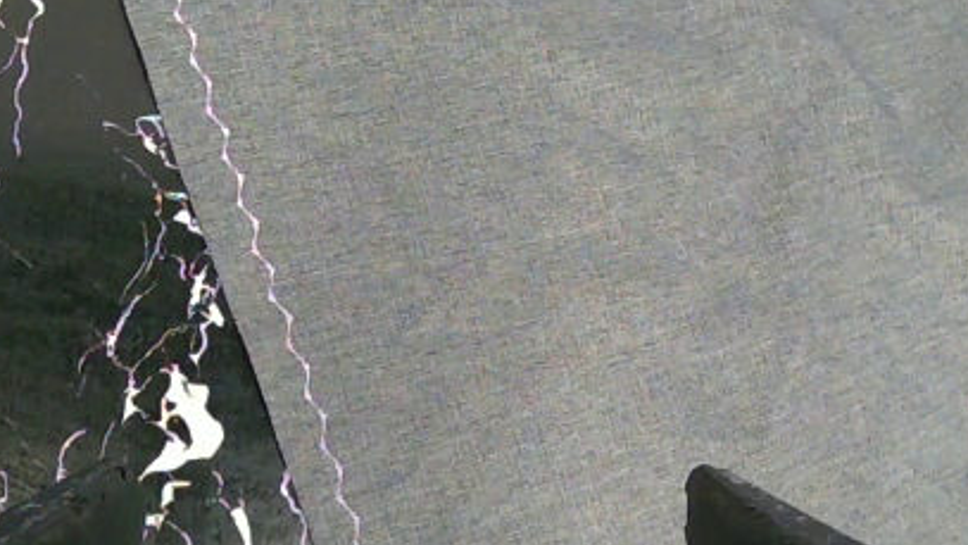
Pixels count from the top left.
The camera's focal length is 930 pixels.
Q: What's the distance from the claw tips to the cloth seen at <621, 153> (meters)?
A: roughly 0.340 m
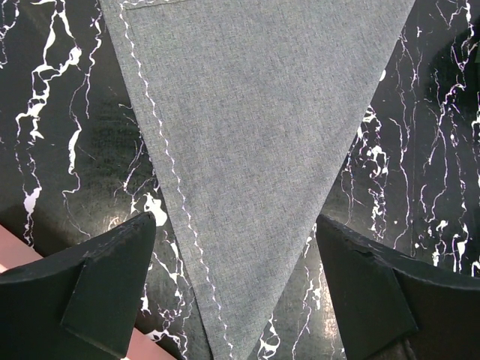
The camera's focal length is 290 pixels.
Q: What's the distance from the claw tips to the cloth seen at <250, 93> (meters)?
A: roughly 0.250 m
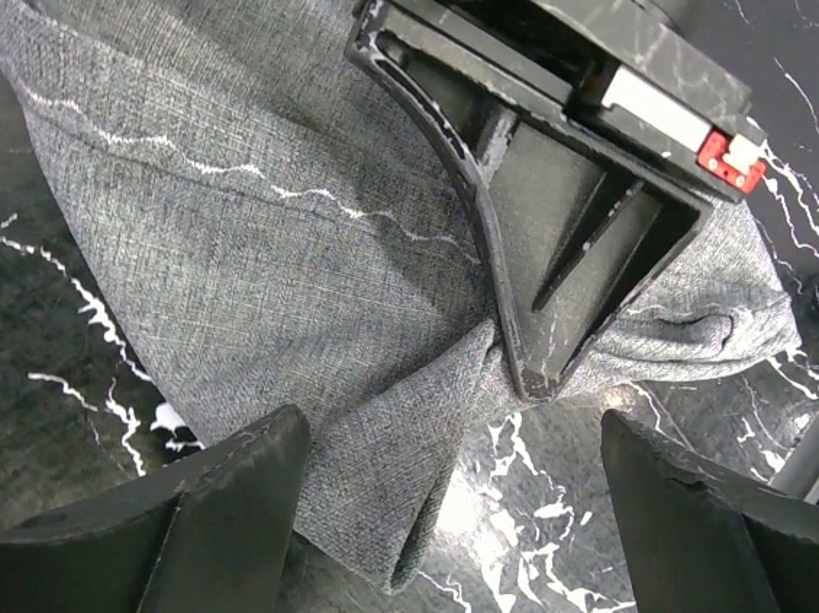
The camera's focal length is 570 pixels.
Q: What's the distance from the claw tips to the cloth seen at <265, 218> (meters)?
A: roughly 0.094 m
